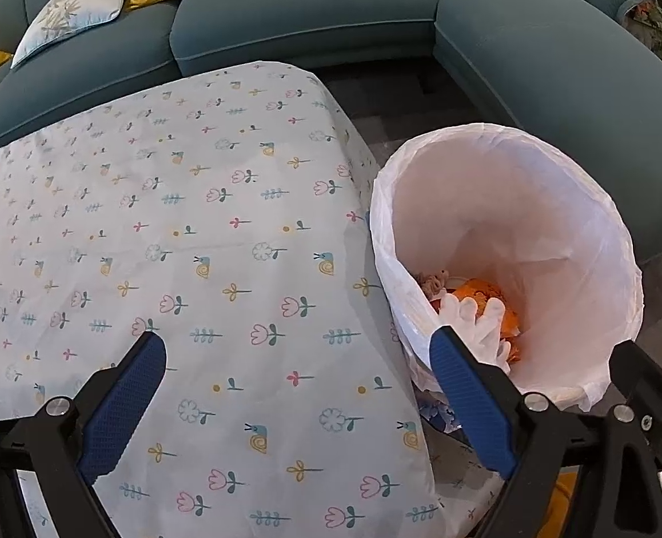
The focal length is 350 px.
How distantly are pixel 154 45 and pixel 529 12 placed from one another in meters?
0.92

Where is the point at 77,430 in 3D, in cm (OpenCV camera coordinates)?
(-5.7, 4.0, 6.0)

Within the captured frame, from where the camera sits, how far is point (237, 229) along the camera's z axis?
28.3 cm

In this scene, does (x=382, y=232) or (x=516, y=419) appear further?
(x=382, y=232)

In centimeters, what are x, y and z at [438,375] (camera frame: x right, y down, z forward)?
(3.7, 3.7, 11.2)

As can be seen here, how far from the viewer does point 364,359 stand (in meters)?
0.23

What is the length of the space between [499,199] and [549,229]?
68mm

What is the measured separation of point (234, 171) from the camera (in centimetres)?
31.3

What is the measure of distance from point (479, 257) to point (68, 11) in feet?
3.92

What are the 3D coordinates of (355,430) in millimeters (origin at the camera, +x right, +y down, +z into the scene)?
(18, 104, 210)

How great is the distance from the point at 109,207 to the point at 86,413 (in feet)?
1.00

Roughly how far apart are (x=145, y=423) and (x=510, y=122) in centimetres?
71.0

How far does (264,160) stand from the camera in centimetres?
31.7

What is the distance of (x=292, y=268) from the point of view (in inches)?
10.42

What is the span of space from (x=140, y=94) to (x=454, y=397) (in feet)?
1.67

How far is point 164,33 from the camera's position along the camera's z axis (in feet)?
2.13

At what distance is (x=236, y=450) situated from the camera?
0.20m

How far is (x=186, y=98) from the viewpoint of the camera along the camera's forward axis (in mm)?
380

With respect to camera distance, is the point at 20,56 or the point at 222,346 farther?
the point at 20,56

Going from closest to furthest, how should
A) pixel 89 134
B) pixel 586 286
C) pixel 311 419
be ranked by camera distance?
pixel 311 419
pixel 586 286
pixel 89 134

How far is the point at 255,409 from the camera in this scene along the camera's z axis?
21.8 cm

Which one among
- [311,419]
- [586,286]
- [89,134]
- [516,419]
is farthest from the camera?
[89,134]

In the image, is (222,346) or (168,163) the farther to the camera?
(168,163)
